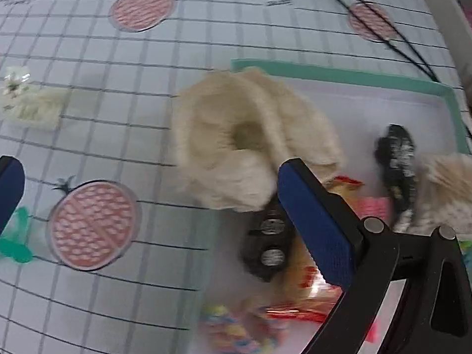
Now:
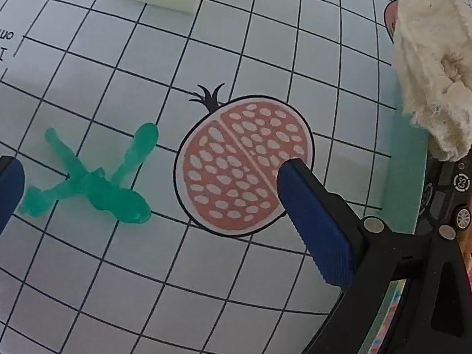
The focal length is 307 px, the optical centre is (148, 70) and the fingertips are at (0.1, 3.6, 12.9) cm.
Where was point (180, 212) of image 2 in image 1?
[52, 256]
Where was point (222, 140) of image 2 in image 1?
[74, 212]
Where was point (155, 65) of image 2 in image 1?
[33, 169]
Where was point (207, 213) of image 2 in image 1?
[68, 256]
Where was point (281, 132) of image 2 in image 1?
[113, 203]
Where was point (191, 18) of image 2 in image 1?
[54, 134]
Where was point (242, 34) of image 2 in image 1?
[87, 138]
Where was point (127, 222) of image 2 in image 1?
[22, 262]
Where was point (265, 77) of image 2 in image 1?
[102, 166]
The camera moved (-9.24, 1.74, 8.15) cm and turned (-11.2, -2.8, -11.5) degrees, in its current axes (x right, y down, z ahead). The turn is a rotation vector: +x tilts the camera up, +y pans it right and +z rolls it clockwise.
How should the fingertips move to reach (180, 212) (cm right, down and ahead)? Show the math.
In image 1: (52, 256)
Lens distortion: too large to triangulate
Depth by eye ≈ 12.2 cm
Right of the camera ≈ 1.4 cm
Down from the camera ≈ 6.2 cm
From the fingertips = (right, down, depth) - fingertips = (1.4, 6.2, 12.2) - (0.1, 3.6, 12.9) = (1.3, 2.6, -0.7) cm
Between the fingers? no
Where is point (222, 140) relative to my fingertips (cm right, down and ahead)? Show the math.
In image 1: (74, 212)
Lens distortion: too large to triangulate
Depth by eye ≈ 13.5 cm
Right of the camera ≈ 3.4 cm
Down from the camera ≈ 3.2 cm
From the fingertips = (right, down, depth) - fingertips = (3.4, 3.2, 13.5) - (0.1, 3.6, 12.9) = (3.3, -0.4, 0.6) cm
Between the fingers? maybe
